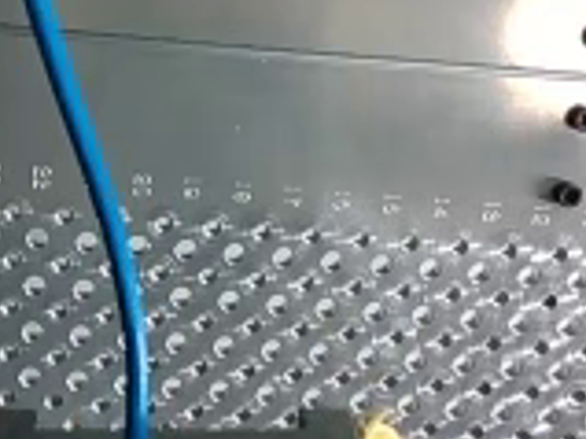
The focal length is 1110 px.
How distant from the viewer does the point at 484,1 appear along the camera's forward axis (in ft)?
1.44

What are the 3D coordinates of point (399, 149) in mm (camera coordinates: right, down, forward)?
(41, -27, 447)

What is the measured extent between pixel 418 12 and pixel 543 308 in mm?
132

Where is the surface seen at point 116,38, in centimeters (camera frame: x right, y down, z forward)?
(-6.7, -6.9, 42.3)

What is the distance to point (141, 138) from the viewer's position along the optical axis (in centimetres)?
43.3

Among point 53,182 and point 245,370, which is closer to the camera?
point 53,182

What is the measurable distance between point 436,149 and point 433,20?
4.9cm

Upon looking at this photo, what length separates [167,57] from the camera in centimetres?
42.7

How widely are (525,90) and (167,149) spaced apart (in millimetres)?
139

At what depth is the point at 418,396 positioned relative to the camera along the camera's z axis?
474 mm

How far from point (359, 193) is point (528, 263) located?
0.08 meters

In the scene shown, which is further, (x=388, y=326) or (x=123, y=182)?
(x=388, y=326)

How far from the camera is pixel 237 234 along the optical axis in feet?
1.47

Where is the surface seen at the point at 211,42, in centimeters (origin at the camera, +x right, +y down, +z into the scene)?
(-3.1, -6.7, 42.8)

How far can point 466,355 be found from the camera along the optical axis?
0.47 m

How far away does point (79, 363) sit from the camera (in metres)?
0.45

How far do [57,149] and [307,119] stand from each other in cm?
9.8

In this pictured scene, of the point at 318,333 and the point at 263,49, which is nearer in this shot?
the point at 263,49

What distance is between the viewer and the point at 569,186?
455 mm

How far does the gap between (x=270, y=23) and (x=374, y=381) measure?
0.503ft

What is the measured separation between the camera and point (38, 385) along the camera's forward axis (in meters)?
0.45
